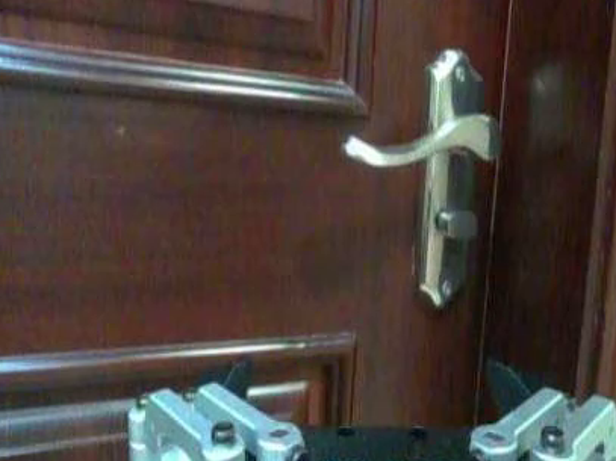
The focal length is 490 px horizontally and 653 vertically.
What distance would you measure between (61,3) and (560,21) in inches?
12.56

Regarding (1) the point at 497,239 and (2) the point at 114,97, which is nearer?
(2) the point at 114,97

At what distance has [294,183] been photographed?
0.343 metres

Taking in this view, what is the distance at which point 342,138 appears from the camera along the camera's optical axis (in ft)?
1.141

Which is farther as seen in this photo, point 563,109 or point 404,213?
point 404,213

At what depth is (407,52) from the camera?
35.4 centimetres

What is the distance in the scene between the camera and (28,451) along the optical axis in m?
0.318

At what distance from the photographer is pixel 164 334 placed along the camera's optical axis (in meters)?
0.332

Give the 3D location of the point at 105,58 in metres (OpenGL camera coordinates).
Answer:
(-0.120, 0.078, -0.301)

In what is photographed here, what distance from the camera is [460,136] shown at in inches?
12.59

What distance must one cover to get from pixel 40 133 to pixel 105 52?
0.051 m

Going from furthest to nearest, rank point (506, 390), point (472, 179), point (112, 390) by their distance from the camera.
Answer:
point (472, 179)
point (112, 390)
point (506, 390)

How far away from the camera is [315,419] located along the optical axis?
37.4cm

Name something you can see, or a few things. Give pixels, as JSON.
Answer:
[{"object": "door handle", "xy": [438, 151]}]

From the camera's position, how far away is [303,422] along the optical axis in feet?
1.221

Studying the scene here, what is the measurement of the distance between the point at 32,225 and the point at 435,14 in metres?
0.288

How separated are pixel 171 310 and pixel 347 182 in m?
0.136

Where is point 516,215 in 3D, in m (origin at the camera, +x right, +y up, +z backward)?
(0.159, 0.009, -0.360)
